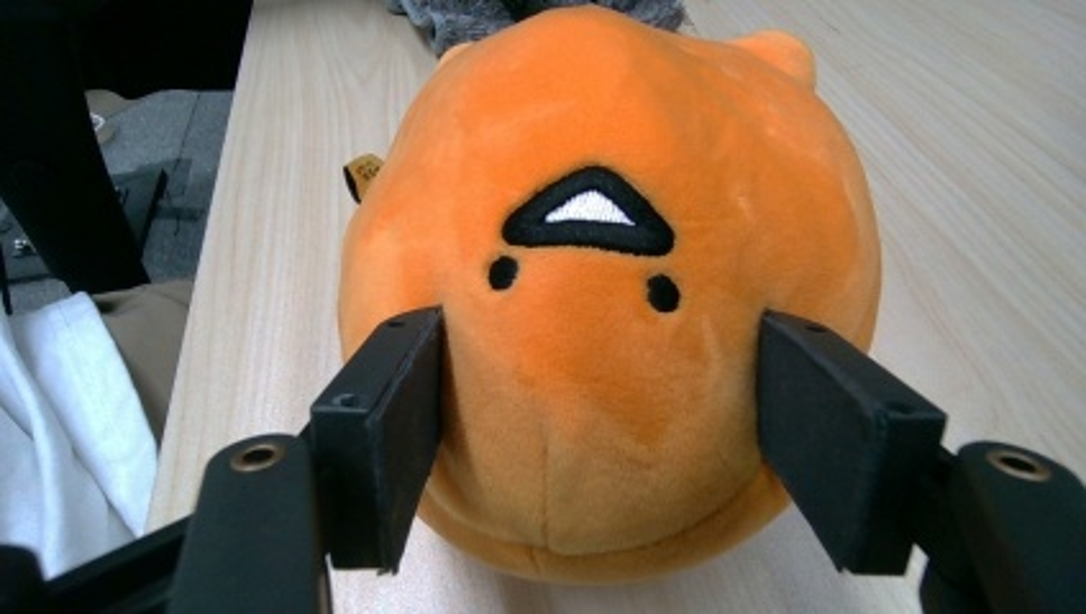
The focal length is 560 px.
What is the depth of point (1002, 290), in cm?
20.2
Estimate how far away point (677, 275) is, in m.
0.085
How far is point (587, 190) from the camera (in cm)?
8.5
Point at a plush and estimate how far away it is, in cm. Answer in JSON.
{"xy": [615, 200], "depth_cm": 8.4}
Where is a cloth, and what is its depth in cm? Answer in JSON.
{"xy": [78, 441], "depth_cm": 24.3}
